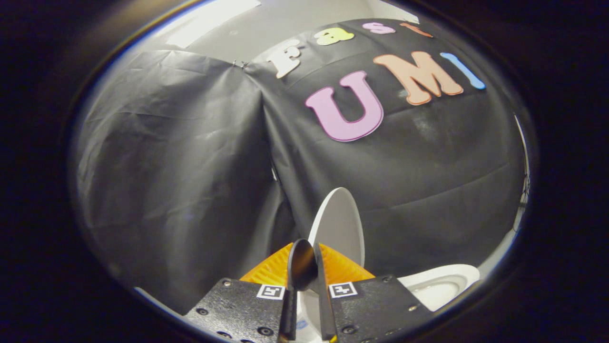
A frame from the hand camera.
Q1. Between the surface at 408,136 and the surface at 243,120, which is further from where the shot was taken?
a. the surface at 243,120 b. the surface at 408,136
A1. a

Q2. Please tell me the depth of the surface at 202,177 as seen from the camera.
a. 57.2 cm b. 35.7 cm
A2. b

Q3. How much farther than the surface at 251,172 is the surface at 250,66 from the camera?
a. 20.8 cm b. 42.3 cm
A3. b

